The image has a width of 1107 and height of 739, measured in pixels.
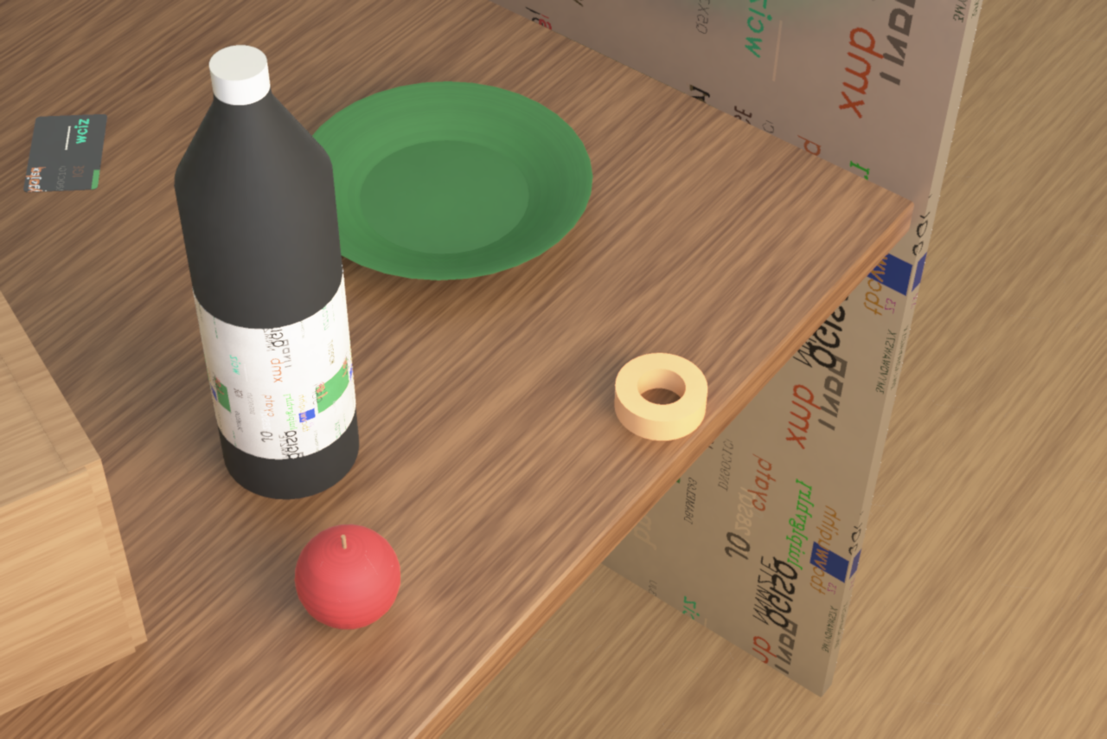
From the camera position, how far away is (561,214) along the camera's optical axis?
1339mm

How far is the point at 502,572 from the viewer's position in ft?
3.752

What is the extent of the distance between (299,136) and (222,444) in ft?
0.812

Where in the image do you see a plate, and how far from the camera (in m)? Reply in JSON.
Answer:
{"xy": [453, 179], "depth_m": 1.382}

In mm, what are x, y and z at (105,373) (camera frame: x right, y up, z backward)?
(-300, -3, -1251)

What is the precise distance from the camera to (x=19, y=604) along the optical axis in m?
1.017

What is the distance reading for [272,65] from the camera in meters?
1.477

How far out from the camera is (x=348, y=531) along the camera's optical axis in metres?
1.093

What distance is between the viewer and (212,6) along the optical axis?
5.013ft

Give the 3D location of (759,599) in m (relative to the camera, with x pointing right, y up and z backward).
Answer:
(0.201, -0.224, -1.818)

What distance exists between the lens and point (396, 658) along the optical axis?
3.608 feet

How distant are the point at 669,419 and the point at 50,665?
0.411 m

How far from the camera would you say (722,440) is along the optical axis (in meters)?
1.700

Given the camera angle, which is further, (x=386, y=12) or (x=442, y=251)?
(x=386, y=12)

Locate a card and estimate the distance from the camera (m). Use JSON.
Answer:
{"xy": [66, 153], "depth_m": 1.401}

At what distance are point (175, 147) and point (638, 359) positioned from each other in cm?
41.3

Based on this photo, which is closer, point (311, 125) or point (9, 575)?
point (9, 575)

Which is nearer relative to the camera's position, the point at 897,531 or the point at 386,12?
the point at 386,12

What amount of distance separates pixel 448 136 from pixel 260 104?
1.421 feet
